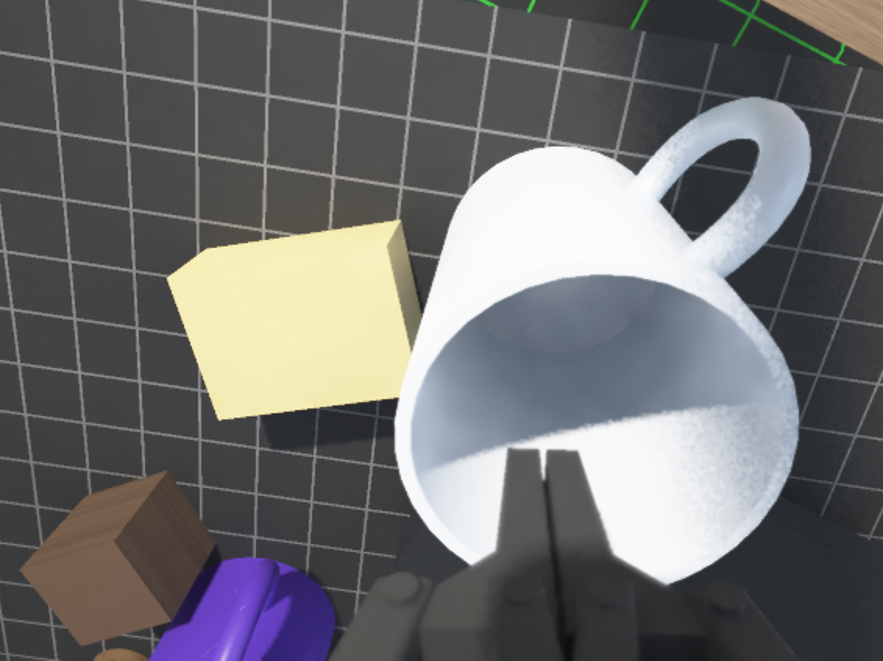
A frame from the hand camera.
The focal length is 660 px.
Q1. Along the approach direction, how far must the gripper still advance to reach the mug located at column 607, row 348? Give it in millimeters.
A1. 116 millimeters

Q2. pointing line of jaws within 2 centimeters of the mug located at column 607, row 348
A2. no

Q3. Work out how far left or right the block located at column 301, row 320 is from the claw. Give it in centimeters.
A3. left: 7.2 centimeters

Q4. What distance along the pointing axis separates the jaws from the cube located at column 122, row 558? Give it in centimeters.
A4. 9.0 centimeters

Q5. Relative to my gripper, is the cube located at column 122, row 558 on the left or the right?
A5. left

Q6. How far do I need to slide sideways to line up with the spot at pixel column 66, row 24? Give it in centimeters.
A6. left: 14.7 centimeters

